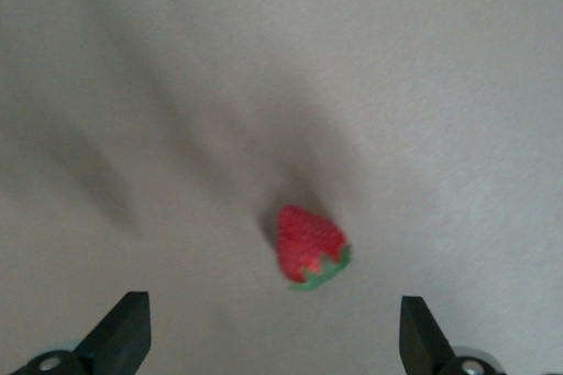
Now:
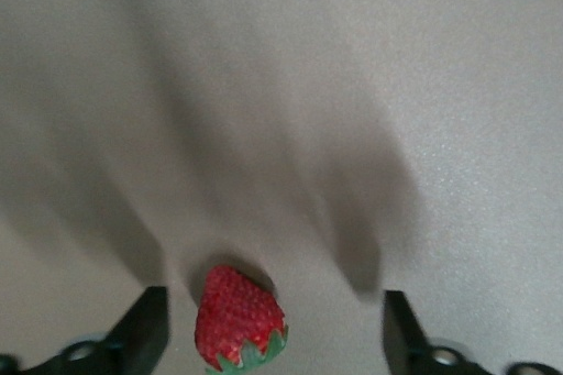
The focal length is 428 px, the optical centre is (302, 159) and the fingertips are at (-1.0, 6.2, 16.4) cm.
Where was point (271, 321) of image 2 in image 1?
[340, 238]
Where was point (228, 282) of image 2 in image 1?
[297, 214]
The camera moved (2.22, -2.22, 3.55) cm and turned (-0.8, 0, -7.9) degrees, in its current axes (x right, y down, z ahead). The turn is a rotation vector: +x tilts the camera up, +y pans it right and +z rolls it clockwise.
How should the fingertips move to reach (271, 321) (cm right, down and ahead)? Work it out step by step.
Same point in image 1: (340, 238)
Lens distortion: small
Without the rotation = (340, 238) rotated by (0.8, 0, 7.9) degrees = (329, 236)
Shift in y = 236 - 321 = -85 px
Pixels from centre = 236 - 159 = 77 px
Depth = (focal length · move down - pixels from centre · move ahead) / shift = (428 · (-2.22) - 77 · 3.55) / (-85) = (-950.16 - 273.35) / (-85) = -1223.51 / (-85) = 14.4 cm
Right of the camera = (x - centre x) · depth / focal length = (271 - 302) · 14.4 / 428 = -1.0 cm
Down from the camera = (y - centre y) · depth / focal length = (321 - 159) · 14.4 / 428 = 5.5 cm
From the fingertips = (right, down, depth) - fingertips = (-1.0, 5.5, 14.4) - (-1.0, 6.2, 16.4) = (0.0, -0.7, -2.0) cm
Between the fingers? yes
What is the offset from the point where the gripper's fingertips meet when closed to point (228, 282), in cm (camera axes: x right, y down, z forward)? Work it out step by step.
Same point in image 1: (297, 214)
Lens distortion: small
Without the rotation = (297, 214) rotated by (0.8, 0, 7.9) degrees = (290, 207)
Shift in y = 207 - 282 = -75 px
Pixels from centre = 207 - 159 = 48 px
Depth = (focal length · move down - pixels from centre · move ahead) / shift = (428 · (-2.22) - 48 · 3.55) / (-75) = (-950.16 - 170.4) / (-75) = -1120.56 / (-75) = 14.9 cm
Right of the camera = (x - centre x) · depth / focal length = (228 - 302) · 14.9 / 428 = -2.6 cm
Down from the camera = (y - centre y) · depth / focal length = (282 - 159) · 14.9 / 428 = 4.3 cm
From the fingertips = (right, down, depth) - fingertips = (-2.6, 4.3, 14.9) - (-1.0, 6.2, 16.4) = (-1.6, -1.9, -1.5) cm
Between the fingers? no
